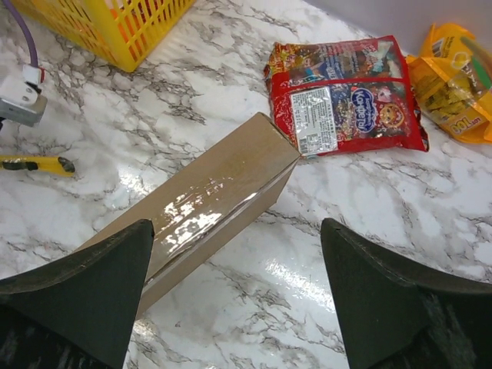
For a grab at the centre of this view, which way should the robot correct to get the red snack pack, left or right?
Right.
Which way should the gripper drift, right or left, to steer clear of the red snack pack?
Left.
